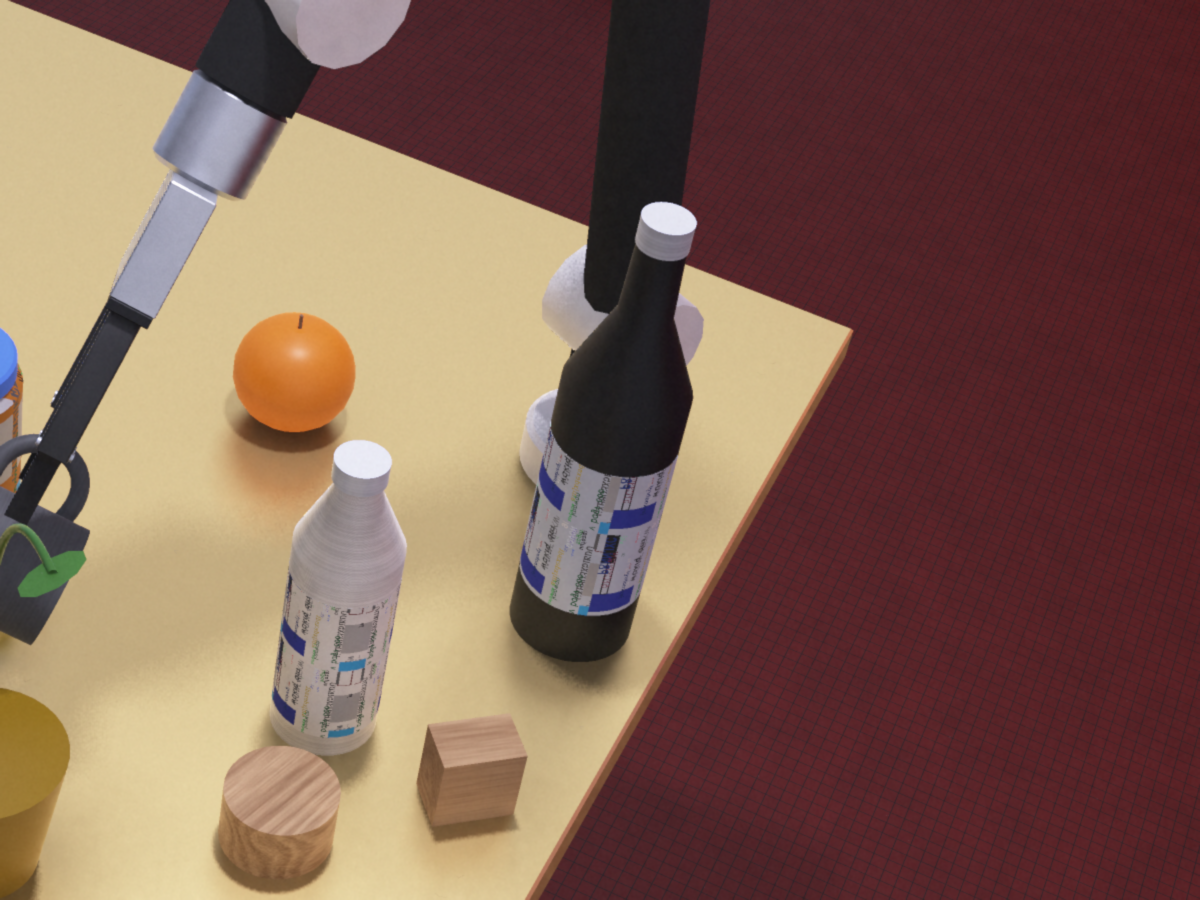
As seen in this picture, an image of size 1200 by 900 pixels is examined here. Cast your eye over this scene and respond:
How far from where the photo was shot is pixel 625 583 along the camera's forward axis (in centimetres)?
132.1

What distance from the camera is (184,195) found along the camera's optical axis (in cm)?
107.1

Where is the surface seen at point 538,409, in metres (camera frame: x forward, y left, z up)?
(1.476, 0.041, 0.027)

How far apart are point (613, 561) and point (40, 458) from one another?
0.352 m

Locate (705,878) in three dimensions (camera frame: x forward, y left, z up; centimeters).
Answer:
(228.9, -10.8, -43.8)

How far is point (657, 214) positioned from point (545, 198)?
2.011 metres

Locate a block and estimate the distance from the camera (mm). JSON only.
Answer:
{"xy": [471, 769], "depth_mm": 1213}

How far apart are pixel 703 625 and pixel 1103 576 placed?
546 millimetres

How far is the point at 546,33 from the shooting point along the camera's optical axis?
354.6 cm

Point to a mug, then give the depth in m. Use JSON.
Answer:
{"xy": [21, 553], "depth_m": 1.127}

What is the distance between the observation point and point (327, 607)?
3.894ft

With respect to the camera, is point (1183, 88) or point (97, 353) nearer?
point (97, 353)

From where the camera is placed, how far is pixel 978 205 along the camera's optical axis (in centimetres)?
339.1

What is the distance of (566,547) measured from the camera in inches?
51.13

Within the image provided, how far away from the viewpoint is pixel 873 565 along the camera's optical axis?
2.711 m

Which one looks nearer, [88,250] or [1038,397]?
[88,250]

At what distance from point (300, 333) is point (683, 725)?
112.3 centimetres

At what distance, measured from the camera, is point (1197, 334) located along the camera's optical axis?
3.232 metres

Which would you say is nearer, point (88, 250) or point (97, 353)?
point (97, 353)
